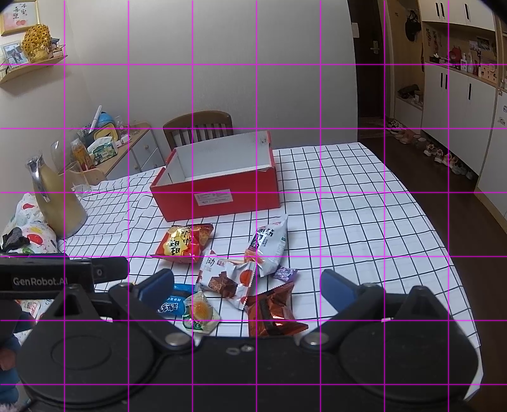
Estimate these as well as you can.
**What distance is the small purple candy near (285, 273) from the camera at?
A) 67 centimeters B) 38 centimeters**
B) 38 centimeters

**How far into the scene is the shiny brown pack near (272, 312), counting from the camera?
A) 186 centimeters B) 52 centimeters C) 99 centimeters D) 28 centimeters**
D) 28 centimeters

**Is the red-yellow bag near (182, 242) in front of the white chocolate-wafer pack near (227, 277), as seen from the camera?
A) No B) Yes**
A) No

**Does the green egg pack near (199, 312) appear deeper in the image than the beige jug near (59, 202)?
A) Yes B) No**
B) No

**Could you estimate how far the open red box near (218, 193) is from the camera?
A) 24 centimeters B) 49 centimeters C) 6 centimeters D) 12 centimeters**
B) 49 centimeters

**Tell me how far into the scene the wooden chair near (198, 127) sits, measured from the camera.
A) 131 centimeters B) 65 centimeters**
A) 131 centimeters

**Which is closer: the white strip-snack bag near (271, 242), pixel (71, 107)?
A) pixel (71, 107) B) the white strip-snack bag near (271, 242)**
B) the white strip-snack bag near (271, 242)

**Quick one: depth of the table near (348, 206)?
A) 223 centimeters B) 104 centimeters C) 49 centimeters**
C) 49 centimeters

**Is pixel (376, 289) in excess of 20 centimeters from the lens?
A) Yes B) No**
B) No

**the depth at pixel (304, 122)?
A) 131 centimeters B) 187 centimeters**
A) 131 centimeters

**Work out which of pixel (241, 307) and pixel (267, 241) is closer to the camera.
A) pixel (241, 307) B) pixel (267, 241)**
A) pixel (241, 307)

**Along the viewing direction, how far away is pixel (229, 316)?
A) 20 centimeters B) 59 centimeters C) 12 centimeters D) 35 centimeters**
D) 35 centimeters

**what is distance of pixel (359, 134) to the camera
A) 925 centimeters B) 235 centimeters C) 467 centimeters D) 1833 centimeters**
B) 235 centimeters

